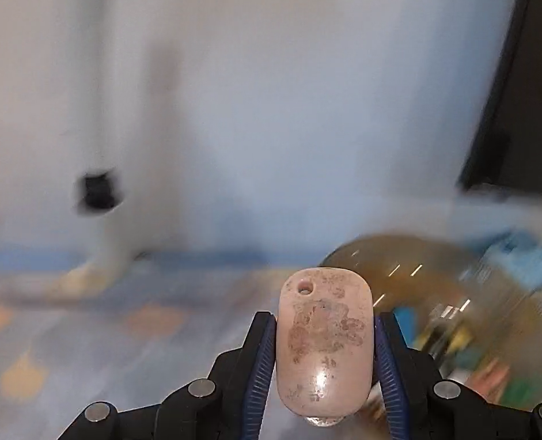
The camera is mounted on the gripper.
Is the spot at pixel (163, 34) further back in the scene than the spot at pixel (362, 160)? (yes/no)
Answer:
no
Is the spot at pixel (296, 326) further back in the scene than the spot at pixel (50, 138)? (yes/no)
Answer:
no
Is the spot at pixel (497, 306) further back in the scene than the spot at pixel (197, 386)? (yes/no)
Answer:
yes
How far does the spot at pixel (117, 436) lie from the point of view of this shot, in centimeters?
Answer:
6.5 centimetres
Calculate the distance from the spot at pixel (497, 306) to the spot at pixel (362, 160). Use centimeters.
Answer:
23.5 centimetres
